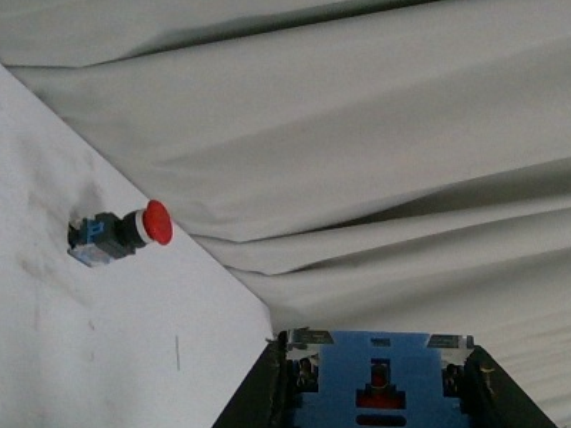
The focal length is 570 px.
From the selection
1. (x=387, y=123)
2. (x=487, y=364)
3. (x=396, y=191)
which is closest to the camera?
(x=487, y=364)

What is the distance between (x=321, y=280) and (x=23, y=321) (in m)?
0.486

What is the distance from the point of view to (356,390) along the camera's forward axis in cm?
8.7

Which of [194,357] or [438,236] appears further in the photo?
[438,236]

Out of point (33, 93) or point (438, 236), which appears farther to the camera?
point (438, 236)

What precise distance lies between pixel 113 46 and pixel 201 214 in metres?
0.266

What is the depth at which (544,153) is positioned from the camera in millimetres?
573

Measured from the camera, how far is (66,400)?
40.3 centimetres

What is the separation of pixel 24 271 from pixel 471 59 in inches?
14.87

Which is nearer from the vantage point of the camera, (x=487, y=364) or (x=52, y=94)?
(x=487, y=364)

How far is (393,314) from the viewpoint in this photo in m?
0.939

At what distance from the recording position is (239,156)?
556 millimetres

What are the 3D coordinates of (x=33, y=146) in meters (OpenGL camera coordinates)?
(-0.194, 0.052, -0.451)

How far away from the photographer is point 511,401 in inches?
3.16

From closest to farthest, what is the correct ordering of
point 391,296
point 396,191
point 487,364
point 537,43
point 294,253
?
1. point 487,364
2. point 537,43
3. point 396,191
4. point 294,253
5. point 391,296

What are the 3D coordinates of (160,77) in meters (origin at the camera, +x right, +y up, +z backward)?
(-0.095, 0.104, -0.444)

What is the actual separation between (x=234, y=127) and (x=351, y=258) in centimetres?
34.4

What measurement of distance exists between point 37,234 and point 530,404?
1.338ft

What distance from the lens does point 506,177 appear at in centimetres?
63.8

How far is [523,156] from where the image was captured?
0.576 m

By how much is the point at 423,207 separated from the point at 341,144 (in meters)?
0.183

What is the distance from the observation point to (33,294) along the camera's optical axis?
1.318ft

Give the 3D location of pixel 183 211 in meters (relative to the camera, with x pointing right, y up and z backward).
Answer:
(-0.114, 0.002, -0.648)
